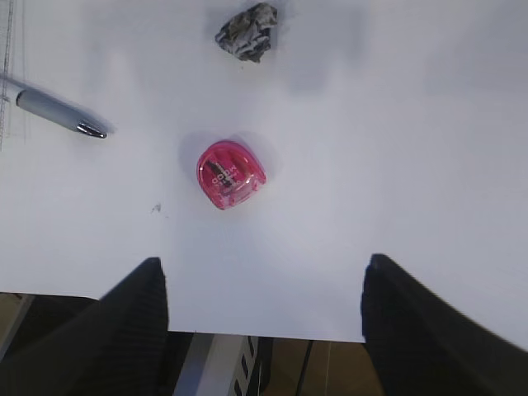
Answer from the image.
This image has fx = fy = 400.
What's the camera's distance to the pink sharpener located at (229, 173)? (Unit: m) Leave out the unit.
0.250

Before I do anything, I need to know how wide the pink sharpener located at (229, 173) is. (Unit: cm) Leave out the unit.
3.8

